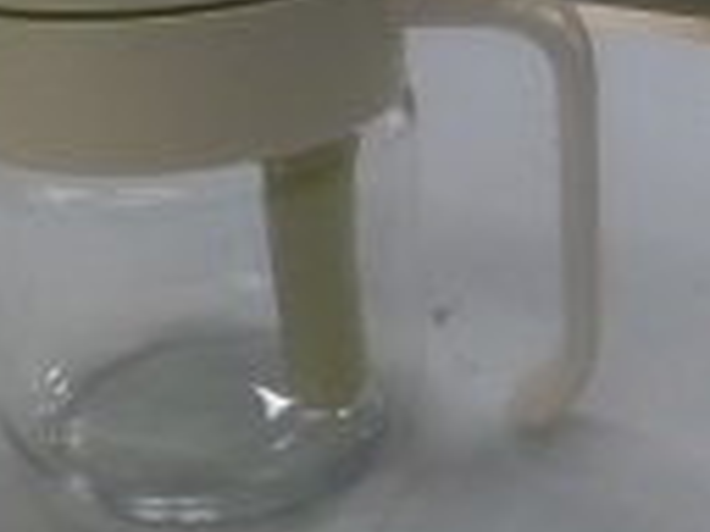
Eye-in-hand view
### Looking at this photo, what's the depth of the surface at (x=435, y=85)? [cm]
42.7 centimeters

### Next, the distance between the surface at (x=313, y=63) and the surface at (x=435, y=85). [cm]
24.7 centimeters

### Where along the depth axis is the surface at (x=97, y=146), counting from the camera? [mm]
180 millimeters

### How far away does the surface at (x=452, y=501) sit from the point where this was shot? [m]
0.219 meters

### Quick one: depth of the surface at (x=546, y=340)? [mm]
269 millimeters

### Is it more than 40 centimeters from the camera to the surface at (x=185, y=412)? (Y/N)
N

